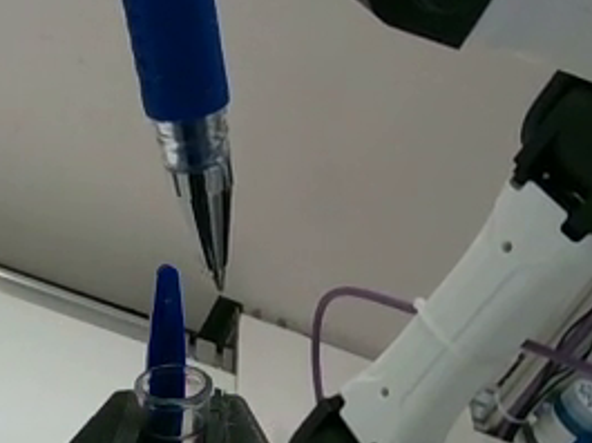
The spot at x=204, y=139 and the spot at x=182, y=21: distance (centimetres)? around 1.3 cm
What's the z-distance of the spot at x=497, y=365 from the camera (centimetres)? around 53.7 cm
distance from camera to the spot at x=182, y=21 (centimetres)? around 9.6 cm
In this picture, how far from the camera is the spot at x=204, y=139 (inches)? around 4.0 in
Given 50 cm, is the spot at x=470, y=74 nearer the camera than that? no
